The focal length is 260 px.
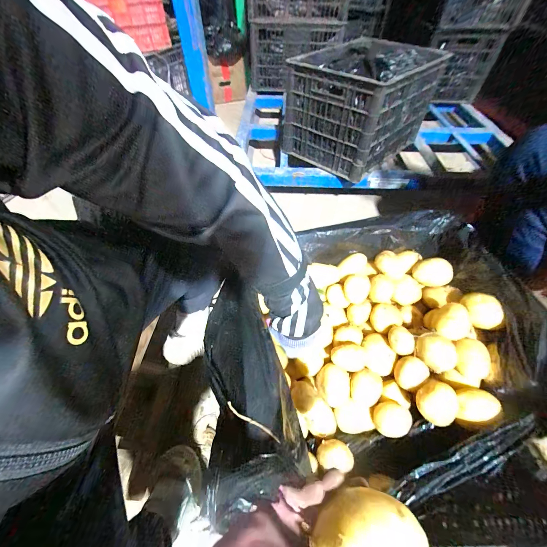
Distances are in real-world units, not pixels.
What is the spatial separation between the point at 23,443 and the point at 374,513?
0.228m

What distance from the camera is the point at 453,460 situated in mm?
367

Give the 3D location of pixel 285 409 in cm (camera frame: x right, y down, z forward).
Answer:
(1.7, 18.5, 35.0)

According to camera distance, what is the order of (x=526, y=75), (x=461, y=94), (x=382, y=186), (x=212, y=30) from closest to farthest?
(x=382, y=186) → (x=526, y=75) → (x=461, y=94) → (x=212, y=30)

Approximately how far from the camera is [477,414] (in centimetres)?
40.6

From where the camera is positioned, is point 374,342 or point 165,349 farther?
point 165,349

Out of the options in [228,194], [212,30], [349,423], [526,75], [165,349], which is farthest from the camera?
[212,30]

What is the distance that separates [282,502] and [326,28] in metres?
1.660

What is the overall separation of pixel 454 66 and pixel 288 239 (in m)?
1.380

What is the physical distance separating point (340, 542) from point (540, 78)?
1.698m

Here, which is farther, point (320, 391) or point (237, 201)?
point (320, 391)

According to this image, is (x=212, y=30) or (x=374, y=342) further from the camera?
(x=212, y=30)

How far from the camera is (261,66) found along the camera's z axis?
1377 mm

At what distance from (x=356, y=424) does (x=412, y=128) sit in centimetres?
101.3

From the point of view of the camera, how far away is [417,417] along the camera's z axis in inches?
17.67

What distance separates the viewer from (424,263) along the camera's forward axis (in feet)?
1.785

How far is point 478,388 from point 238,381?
39.8 cm

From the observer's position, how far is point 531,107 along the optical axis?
45.65 inches

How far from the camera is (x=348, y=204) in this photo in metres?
1.087

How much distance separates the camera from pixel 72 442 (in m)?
0.164

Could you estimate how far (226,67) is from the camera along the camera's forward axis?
159.4 centimetres

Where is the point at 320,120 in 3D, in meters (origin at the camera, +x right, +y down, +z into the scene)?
(0.154, -0.507, 0.850)

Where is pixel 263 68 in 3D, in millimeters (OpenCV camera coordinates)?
(-55, -1095, 1375)
